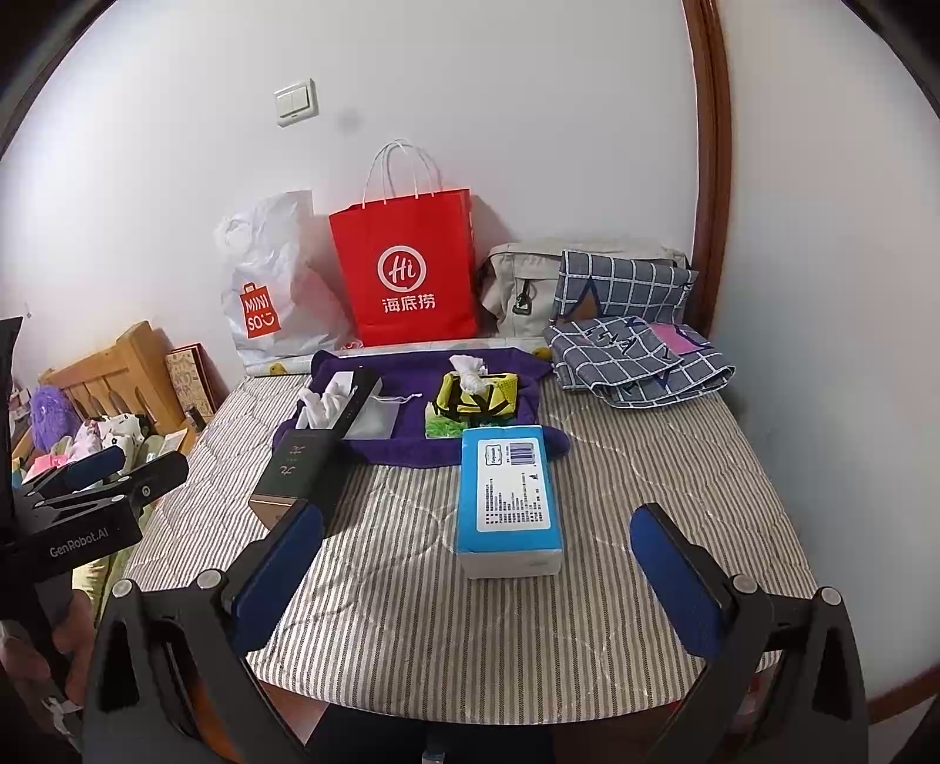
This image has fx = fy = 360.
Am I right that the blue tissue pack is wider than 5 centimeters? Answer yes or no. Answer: yes
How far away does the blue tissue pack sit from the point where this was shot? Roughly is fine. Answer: ~32 centimeters
